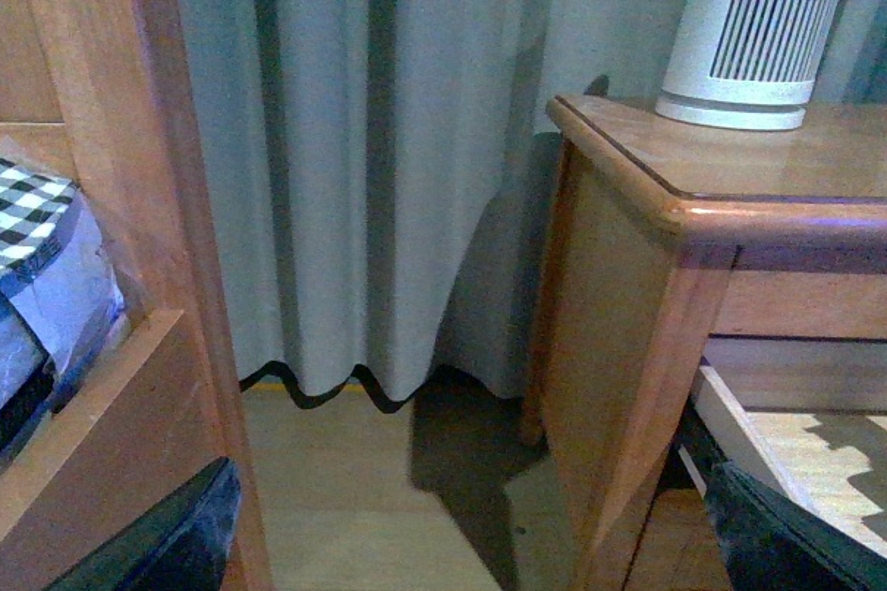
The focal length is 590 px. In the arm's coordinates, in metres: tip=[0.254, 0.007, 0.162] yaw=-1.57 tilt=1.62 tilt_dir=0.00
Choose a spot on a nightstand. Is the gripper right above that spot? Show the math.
Nightstand: at (638, 294)
Where the gripper would land: below the image
Offset right in the image ~ 0.153 m
Offset up in the image ~ 0.308 m
Image right, in the arm's axes = (cos(yaw), sin(yaw)) = (cos(-1.57), sin(-1.57)) = (0.001, -1.000)
Image up, in the arm's axes = (-sin(yaw), cos(yaw)) = (1.000, 0.001)
Move = offset right * image right + offset up * image up = 0.153 * (0.001, -1.000) + 0.308 * (1.000, 0.001) = (0.308, -0.153) m
Goal = tip + move = (0.254, 0.007) + (0.308, -0.153) = (0.562, -0.146) m
Distance to move = sqrt(0.308**2 + (-0.153)**2) = 0.344 m
Lined up (within 0.02 m)? 0.344 >= 0.02, so no
